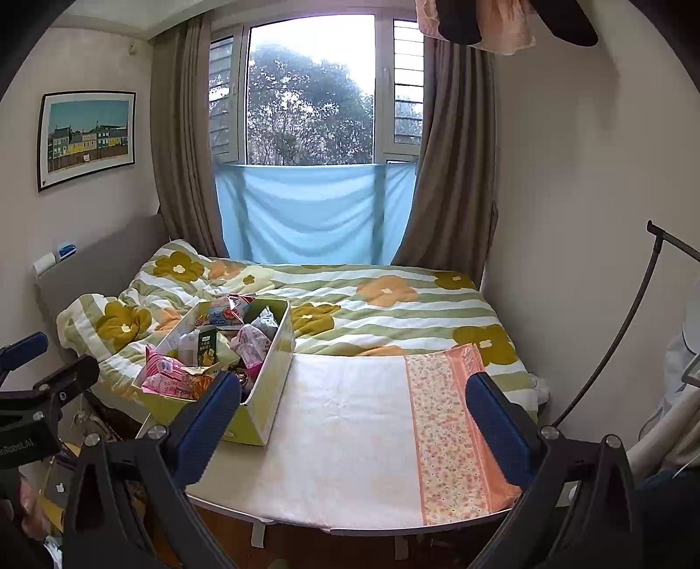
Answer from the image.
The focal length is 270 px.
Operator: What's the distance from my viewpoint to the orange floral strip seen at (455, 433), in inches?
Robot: 15.7 in from the camera.
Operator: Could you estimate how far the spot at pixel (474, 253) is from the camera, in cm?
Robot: 141.0 cm or so.
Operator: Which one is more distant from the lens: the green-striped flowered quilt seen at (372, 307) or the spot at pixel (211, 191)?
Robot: the spot at pixel (211, 191)
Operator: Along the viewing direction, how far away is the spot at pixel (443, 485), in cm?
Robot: 31.5 cm from the camera.
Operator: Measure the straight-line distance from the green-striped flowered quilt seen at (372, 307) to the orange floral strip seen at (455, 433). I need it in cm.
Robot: About 73.6 cm.
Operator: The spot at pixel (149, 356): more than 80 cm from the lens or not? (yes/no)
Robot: no
